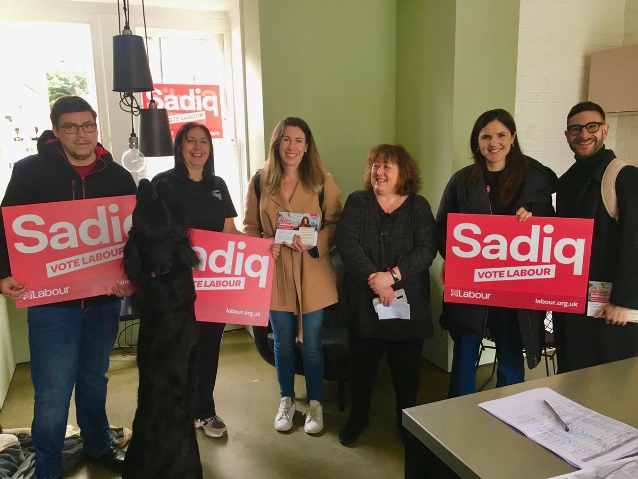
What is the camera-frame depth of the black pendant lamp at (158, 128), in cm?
250.6
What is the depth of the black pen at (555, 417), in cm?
106.7
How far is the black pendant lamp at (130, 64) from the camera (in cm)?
218.6
